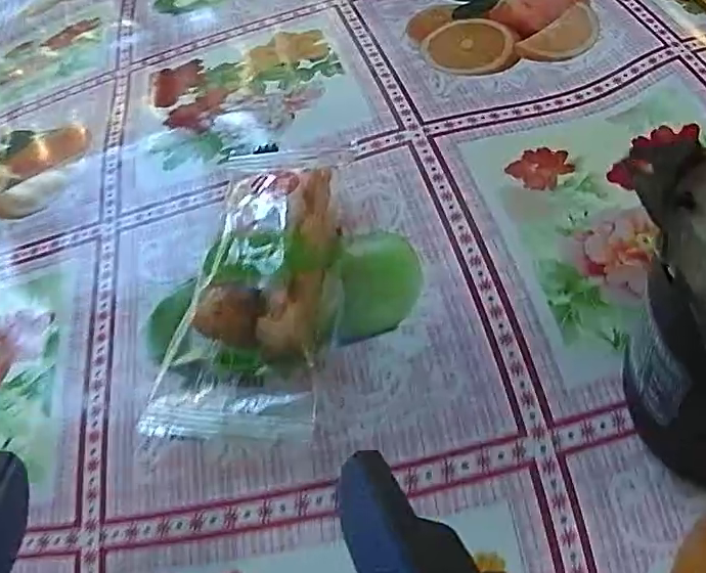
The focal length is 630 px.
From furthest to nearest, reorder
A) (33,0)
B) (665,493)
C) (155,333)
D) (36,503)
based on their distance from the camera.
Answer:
(33,0) → (155,333) → (36,503) → (665,493)

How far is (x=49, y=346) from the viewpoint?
0.640 ft

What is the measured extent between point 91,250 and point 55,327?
36mm

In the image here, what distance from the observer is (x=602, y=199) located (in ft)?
0.638

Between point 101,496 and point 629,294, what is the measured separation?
16.1 cm

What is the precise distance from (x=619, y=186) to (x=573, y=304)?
0.051m

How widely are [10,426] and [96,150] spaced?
13.5 centimetres

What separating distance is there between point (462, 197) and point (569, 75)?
81 millimetres

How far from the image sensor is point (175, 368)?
0.181 meters

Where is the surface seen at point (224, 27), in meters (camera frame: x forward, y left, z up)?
(0.308, 0.062, 0.137)

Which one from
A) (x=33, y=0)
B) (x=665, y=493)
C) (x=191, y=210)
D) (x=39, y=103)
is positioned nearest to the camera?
(x=665, y=493)

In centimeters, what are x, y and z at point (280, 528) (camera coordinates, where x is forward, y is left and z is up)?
(14.7, 1.6, -5.9)

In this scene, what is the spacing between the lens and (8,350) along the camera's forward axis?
0.645 feet

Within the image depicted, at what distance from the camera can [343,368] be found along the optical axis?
173 millimetres

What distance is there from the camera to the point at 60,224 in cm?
23.3

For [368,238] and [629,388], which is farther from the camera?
[368,238]

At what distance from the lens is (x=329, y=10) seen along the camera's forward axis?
0.299 m

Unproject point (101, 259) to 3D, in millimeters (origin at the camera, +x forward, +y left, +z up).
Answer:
(216, 91, 10)

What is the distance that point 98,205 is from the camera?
9.28 inches

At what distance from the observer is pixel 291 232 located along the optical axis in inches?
7.35

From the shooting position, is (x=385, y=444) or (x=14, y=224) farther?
(x=14, y=224)

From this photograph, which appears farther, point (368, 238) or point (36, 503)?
point (368, 238)

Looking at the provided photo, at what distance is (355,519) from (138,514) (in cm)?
7.7
